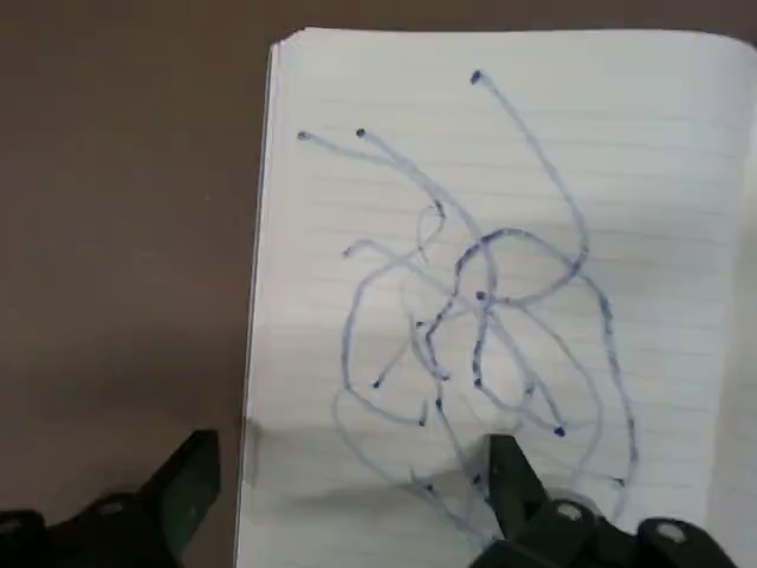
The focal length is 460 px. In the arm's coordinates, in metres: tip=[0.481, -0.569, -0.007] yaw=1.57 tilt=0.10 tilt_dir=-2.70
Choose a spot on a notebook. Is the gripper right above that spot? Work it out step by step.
Notebook: at (497, 284)
Going straight down, the gripper lands at: (356, 439)
Offset right in the image ~ 0.045 m
Offset up in the image ~ 0.053 m
Image right, in the arm's axes = (cos(yaw), sin(yaw)) = (cos(1.57), sin(1.57)) = (0.001, 1.000)
Image up, in the arm's axes = (-sin(yaw), cos(yaw)) = (-1.000, 0.001)
Move = offset right * image right + offset up * image up = 0.045 * (0.001, 1.000) + 0.053 * (-1.000, 0.001) = (-0.053, 0.045) m
New position = tip + move = (0.481, -0.569) + (-0.053, 0.045) = (0.428, -0.524) m
Length of the move = sqrt((-0.053)**2 + 0.045**2) = 0.070 m
Lined up (within 0.02 m)? 0.070 >= 0.02, so no
